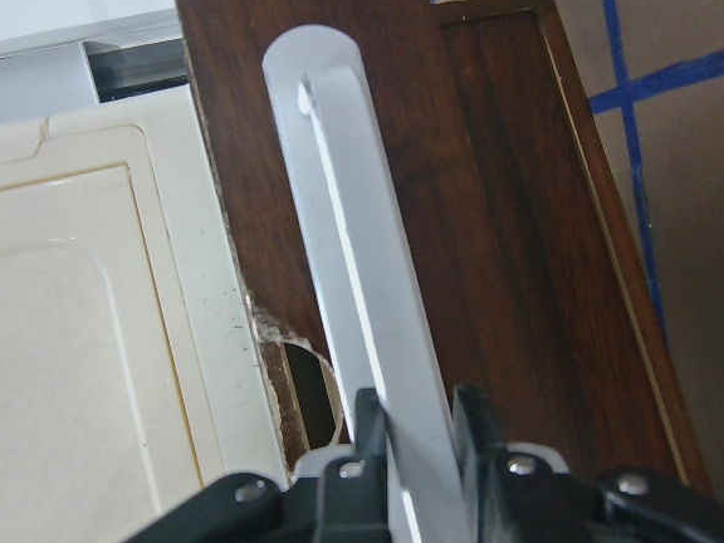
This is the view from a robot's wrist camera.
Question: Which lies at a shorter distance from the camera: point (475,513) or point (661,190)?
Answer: point (475,513)

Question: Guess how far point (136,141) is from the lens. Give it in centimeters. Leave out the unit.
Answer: 30

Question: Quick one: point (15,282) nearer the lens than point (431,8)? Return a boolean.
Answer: false

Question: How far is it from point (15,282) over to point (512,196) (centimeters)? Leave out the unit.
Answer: 25

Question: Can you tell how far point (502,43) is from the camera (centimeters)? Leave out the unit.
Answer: 32

